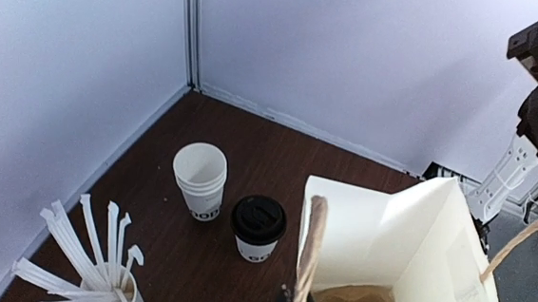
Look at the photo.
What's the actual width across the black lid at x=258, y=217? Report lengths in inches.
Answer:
3.2 in
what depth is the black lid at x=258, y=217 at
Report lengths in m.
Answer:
0.471 m
